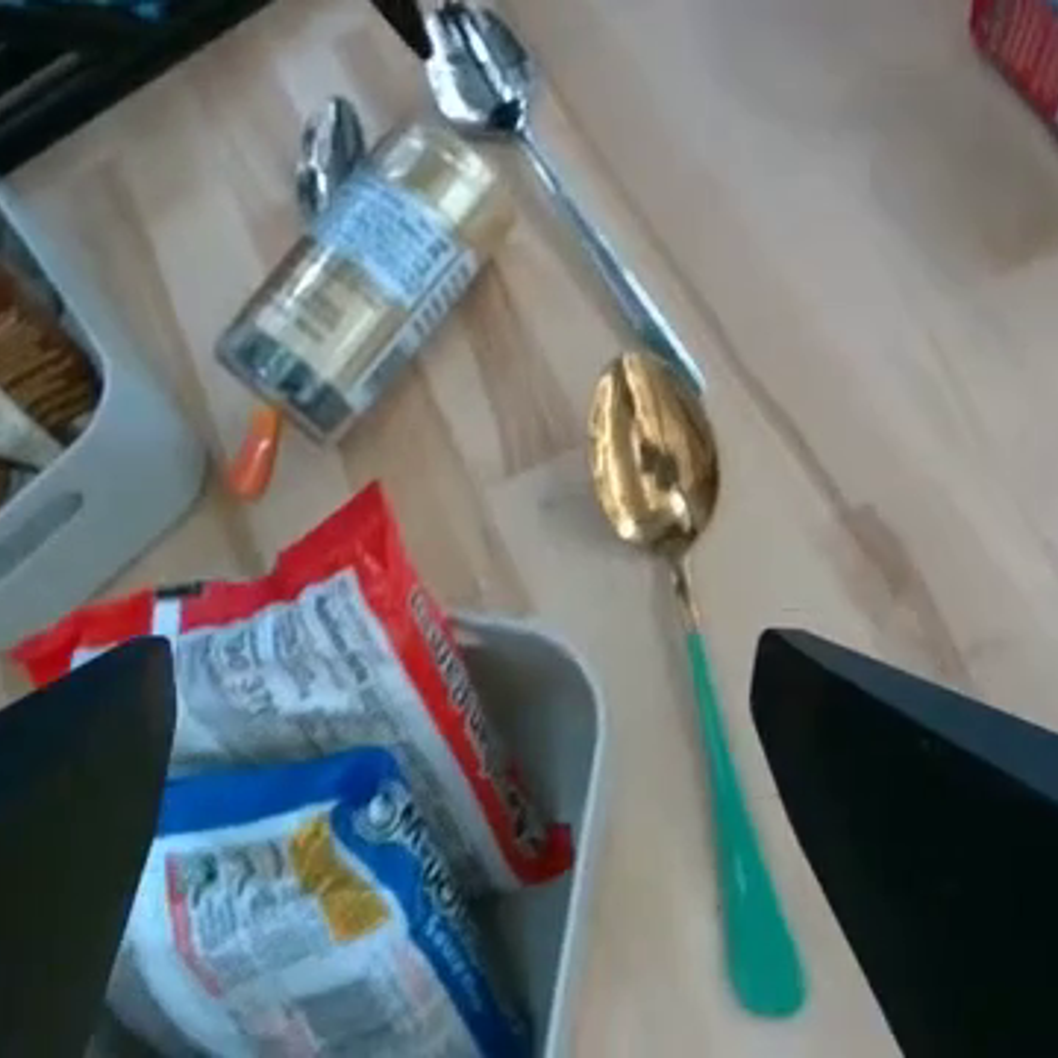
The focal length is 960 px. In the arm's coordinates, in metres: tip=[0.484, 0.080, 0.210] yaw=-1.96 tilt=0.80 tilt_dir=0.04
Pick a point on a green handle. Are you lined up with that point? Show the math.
Green handle: pixel (762, 953)
Going straight down, the gripper lands at: (707, 802)
Error right in the picture ~ 0.011 m
Error up in the picture ~ -0.042 m
Picture right, in the arm's axes = (cos(yaw), sin(yaw)) = (cos(-1.96), sin(-1.96)) = (-0.379, -0.925)
Picture up, in the arm's axes = (-sin(yaw), cos(yaw)) = (0.925, -0.379)
Move = error right * picture right + error up * picture up = 0.011 * (-0.379, -0.925) + (-0.042) * (0.925, -0.379) = (-0.043, 0.006) m
New position = tip + move = (0.484, 0.080) + (-0.043, 0.006) = (0.441, 0.086) m
Length of the move = sqrt((-0.043)**2 + 0.006**2) = 0.043 m
Lined up (within 0.02 m)? 0.043 >= 0.02, so no
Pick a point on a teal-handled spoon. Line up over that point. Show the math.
Teal-handled spoon: pixel (650, 430)
Going straight down, the gripper lands at: (707, 802)
Error right in the picture ~ -0.002 m
Error up in the picture ~ 0.112 m
Picture right, in the arm's axes = (cos(yaw), sin(yaw)) = (cos(-1.96), sin(-1.96)) = (-0.379, -0.925)
Picture up, in the arm's axes = (-sin(yaw), cos(yaw)) = (0.925, -0.379)
Move = error right * picture right + error up * picture up = -0.002 * (-0.379, -0.925) + 0.112 * (0.925, -0.379) = (0.104, -0.041) m
New position = tip + move = (0.484, 0.080) + (0.104, -0.041) = (0.588, 0.039) m
Length of the move = sqrt(0.104**2 + (-0.041)**2) = 0.112 m
Already lined up (within 0.02 m)? 0.112 >= 0.02, so no
